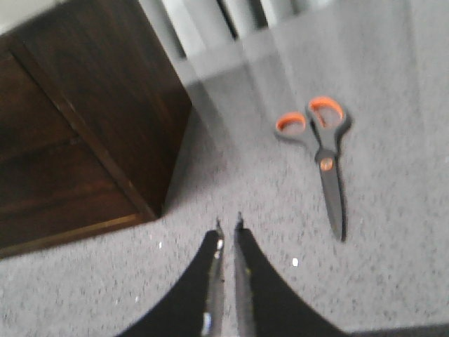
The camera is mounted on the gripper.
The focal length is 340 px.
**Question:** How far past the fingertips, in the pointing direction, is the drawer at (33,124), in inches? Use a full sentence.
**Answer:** Along the gripper's pointing direction, the drawer at (33,124) lies ahead of the fingertips by 7.1 in.

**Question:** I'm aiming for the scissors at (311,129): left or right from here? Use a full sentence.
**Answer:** To grasp the scissors at (311,129), the jaws have to slide right.

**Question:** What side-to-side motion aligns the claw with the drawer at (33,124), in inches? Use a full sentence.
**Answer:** Taken left-right from the claw, the drawer at (33,124) is located 6.2 in left.

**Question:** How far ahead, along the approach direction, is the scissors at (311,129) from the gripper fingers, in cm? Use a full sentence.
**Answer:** To be level with the scissors at (311,129), the gripper must still advance 24.2 cm.

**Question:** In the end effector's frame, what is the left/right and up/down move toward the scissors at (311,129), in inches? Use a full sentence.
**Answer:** To center the scissors at (311,129) on the tool axis, the gripper moves 3.5 in right and 0.9 in down.

